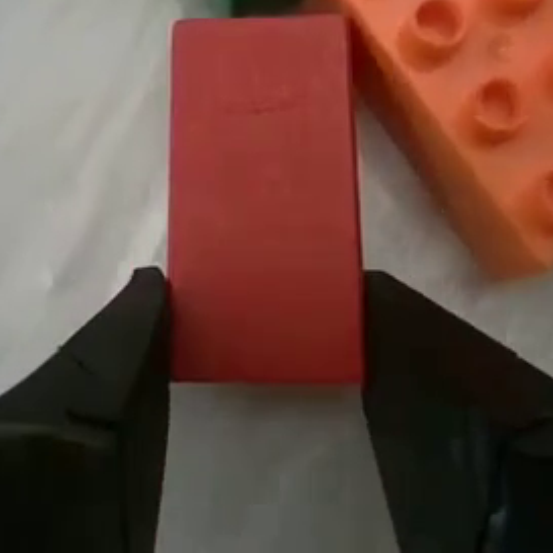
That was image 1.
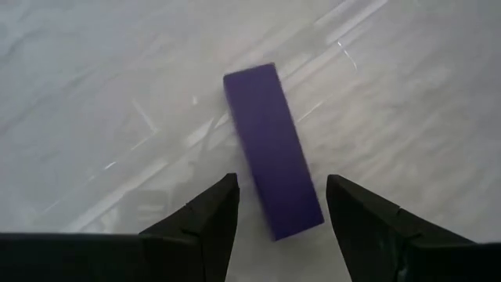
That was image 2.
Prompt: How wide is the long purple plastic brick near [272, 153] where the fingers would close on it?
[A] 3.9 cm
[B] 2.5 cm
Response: B

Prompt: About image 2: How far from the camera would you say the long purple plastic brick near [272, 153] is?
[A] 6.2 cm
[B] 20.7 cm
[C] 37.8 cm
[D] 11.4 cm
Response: D

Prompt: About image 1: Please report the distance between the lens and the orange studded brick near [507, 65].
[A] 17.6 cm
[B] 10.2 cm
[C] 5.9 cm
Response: B

